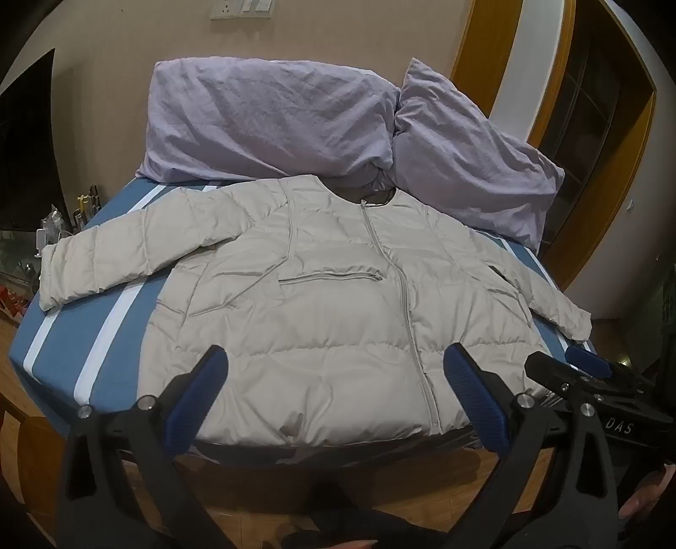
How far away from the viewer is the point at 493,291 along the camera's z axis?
1.266 feet

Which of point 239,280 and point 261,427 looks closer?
point 261,427

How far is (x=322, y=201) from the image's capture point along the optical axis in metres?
0.501

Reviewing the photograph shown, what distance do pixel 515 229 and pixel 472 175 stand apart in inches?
9.87

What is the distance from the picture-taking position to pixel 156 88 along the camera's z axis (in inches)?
16.11

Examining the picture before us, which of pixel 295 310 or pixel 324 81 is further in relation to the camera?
pixel 324 81

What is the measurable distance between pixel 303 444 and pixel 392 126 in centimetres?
66.1

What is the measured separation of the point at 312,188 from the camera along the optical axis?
52.8 centimetres

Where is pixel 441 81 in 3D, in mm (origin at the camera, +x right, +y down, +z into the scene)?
(261, -484, 473)

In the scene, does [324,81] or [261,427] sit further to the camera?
[324,81]

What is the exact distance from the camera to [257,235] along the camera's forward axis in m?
0.373

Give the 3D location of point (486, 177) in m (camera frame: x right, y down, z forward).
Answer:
(0.394, -0.258, 0.566)

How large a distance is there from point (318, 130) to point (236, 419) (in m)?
0.550

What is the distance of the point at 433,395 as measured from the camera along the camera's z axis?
0.782 feet

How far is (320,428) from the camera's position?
0.176m

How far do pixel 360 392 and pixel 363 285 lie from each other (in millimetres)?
135

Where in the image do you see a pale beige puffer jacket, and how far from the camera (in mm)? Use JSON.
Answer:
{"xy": [321, 303], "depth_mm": 274}

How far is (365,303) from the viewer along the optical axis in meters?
0.282
